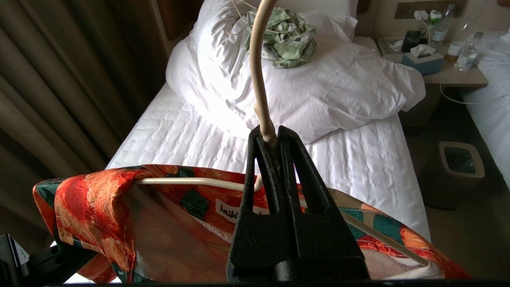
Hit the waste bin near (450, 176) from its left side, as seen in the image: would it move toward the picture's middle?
no
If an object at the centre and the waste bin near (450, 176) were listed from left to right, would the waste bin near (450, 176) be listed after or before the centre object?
after
